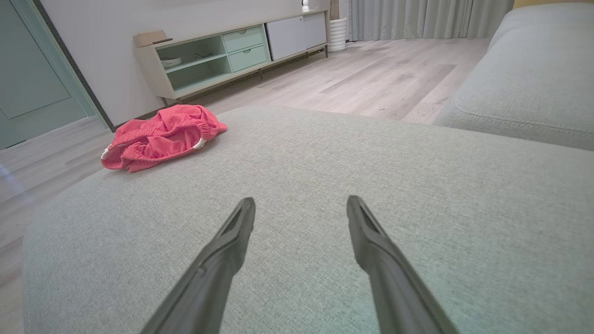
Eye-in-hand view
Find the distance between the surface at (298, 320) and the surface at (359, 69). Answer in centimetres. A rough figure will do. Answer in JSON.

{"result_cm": 230}

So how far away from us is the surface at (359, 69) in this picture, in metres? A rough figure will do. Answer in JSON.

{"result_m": 2.05}

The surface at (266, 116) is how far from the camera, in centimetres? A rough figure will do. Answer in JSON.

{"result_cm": 43}

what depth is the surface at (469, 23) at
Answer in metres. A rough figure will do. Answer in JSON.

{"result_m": 2.51}

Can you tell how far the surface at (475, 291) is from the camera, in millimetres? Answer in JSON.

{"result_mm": 124}

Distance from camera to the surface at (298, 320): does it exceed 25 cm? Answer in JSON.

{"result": false}

